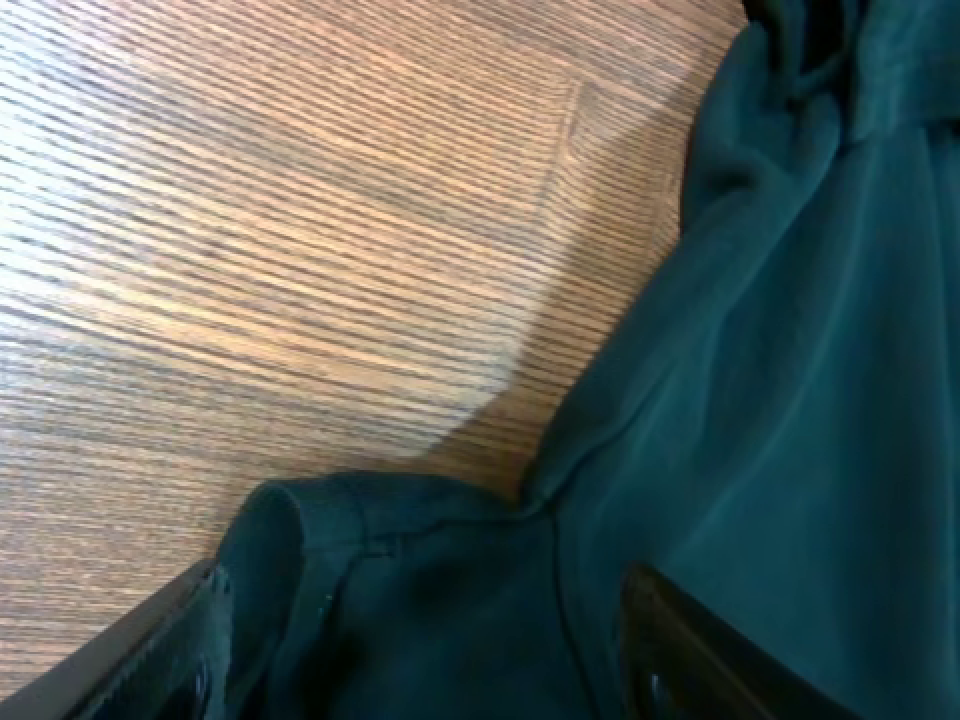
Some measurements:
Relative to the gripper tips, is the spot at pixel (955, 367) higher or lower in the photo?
higher
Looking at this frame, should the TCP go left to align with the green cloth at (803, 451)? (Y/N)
N
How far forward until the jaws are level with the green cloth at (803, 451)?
10.3 cm
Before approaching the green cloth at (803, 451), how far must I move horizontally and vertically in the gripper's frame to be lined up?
12.1 cm right, 4.5 cm down
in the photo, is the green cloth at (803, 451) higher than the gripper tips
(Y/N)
Y
